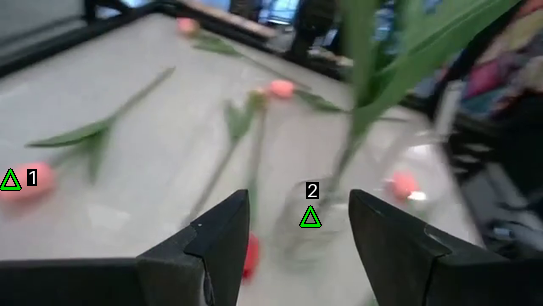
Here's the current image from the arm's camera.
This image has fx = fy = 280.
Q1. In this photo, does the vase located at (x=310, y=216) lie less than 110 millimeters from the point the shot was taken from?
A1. No

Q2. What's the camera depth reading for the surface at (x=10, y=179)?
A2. About 240 millimeters

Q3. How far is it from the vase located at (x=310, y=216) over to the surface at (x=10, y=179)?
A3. About 266 millimeters

